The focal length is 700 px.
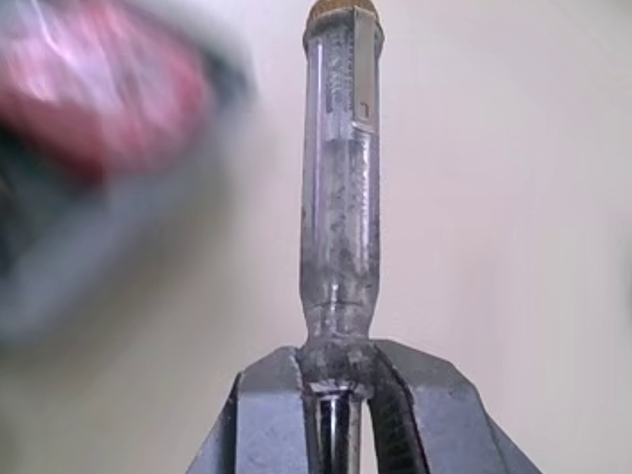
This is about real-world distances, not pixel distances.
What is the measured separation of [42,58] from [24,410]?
0.092 m

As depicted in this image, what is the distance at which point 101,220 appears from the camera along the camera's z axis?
0.560ft

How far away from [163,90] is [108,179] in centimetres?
3.0

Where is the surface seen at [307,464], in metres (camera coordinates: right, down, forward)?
(-0.001, 0.022, 0.065)

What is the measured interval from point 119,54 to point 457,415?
0.149 metres

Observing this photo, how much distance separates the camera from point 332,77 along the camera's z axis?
4.58 inches

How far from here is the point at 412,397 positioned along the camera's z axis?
76 millimetres

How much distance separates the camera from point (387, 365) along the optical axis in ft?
0.291

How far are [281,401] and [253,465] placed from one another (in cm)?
1.0

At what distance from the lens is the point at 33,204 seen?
0.167 meters

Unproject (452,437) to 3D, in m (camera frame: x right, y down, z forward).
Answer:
(0.014, 0.020, 0.070)

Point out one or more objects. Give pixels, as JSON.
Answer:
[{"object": "clear-handled screwdriver", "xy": [342, 169]}]

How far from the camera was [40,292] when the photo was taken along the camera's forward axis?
158 mm

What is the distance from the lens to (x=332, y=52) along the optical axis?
4.65 inches

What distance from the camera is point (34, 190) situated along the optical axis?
0.170 meters
